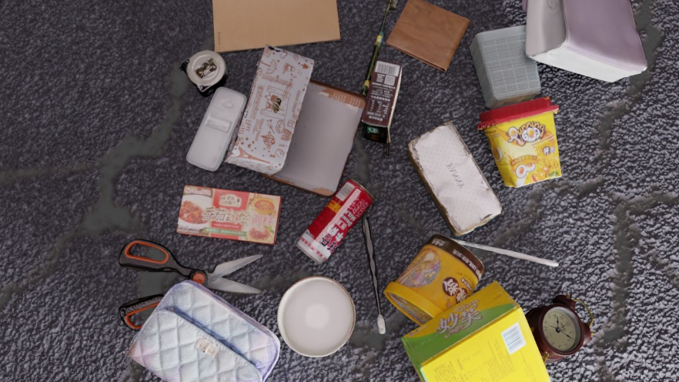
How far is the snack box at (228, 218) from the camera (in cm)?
110.0
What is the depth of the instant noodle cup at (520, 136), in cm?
110.5
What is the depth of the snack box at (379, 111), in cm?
110.6
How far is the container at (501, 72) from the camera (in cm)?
114.4
